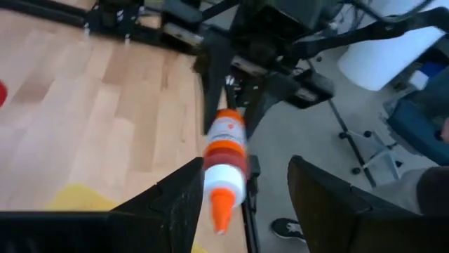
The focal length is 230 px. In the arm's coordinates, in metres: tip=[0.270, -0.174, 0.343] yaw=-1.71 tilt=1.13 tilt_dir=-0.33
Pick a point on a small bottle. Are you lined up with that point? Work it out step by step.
Small bottle: at (225, 164)
Where the gripper would land if it went straight down: (223, 197)
Gap right in the picture ≈ 0.002 m
Gap up in the picture ≈ 0.023 m
Picture right, in the arm's axes = (cos(yaw), sin(yaw)) = (cos(-1.71), sin(-1.71)) = (-0.139, -0.990)
Picture up, in the arm's axes = (-sin(yaw), cos(yaw)) = (0.990, -0.139)
Move = gap right × picture right + gap up × picture up = 0.002 × (-0.139, -0.990) + 0.023 × (0.990, -0.139) = (0.022, -0.005) m
Goal = tip + move = (0.270, -0.174) + (0.022, -0.005) = (0.292, -0.179) m
Length of the move = √(0.022² + (-0.005)²) = 0.023 m
Lined up (within 0.02 m)? 0.023 ≥ 0.02, so no
